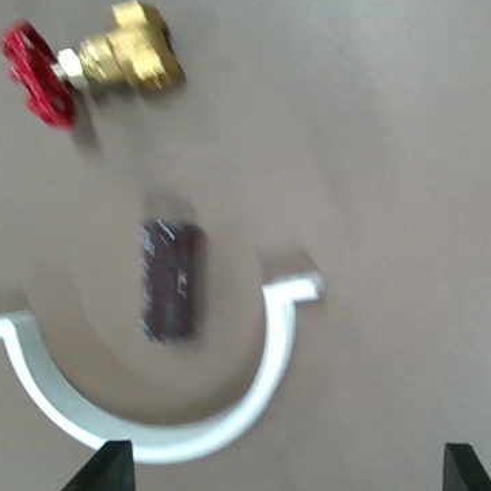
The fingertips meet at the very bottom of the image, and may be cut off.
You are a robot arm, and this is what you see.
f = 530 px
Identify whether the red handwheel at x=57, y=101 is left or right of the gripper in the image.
I'm going with left.
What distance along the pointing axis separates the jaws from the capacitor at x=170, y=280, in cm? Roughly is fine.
The capacitor at x=170, y=280: 12 cm.
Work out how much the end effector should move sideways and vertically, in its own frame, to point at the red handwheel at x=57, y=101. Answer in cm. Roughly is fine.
It's 12 cm to the left and 14 cm up.
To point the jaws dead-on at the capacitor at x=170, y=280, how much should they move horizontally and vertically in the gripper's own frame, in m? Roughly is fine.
The sideways and vertical offset from the gripper's axis to the capacitor at x=170, y=280 is 0.07 m to the left and 0.05 m up.
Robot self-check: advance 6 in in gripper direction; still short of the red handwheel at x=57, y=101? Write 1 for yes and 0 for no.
0
